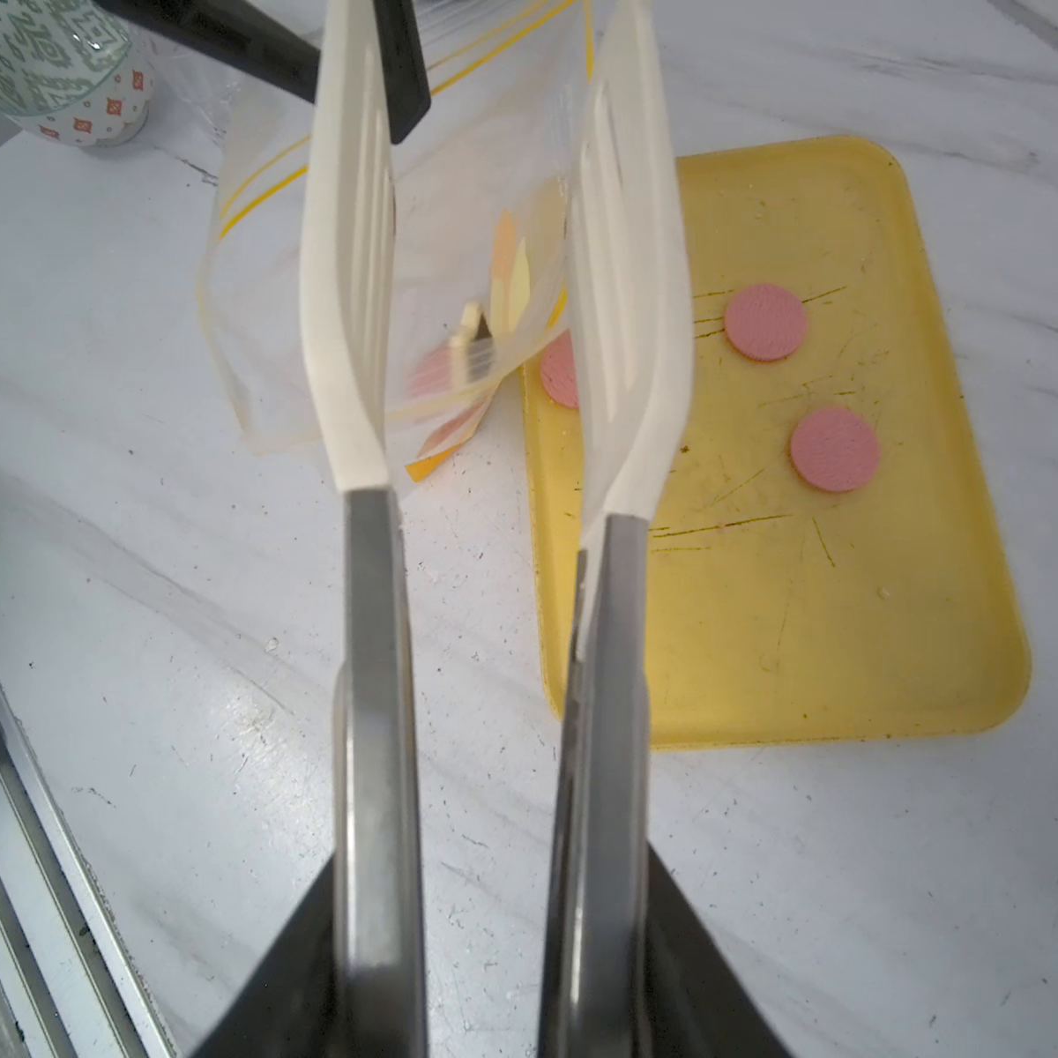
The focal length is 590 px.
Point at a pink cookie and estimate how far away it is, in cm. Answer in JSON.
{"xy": [836, 450], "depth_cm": 30.3}
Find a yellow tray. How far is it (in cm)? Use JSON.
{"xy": [830, 611], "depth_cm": 28.8}
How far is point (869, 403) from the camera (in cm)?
31.0
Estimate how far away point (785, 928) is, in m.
0.261
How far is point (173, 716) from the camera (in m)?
0.313
